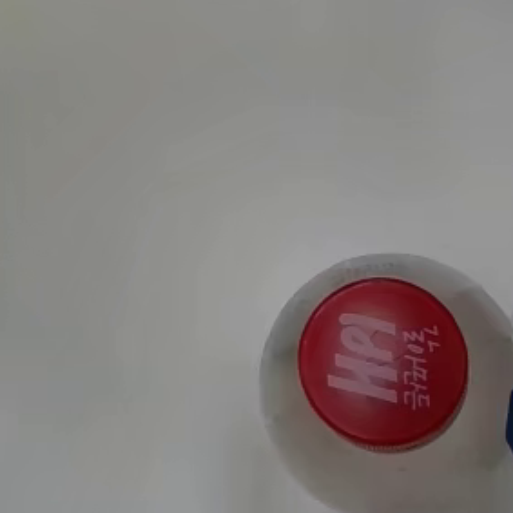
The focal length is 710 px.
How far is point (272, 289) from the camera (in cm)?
34.7
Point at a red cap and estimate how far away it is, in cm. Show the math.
Position in the image: (396, 365)
Opposite edges: (382, 278), (382, 448)
Size in the image = 448 − 278 = 170 px
Physical size ≈ 3.0 cm
Distance from the camera = focal length × physical size / size in the image = 710 × 3.0 / 170 = 12.5 cm
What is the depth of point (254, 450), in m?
0.327
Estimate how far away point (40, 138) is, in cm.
40.0
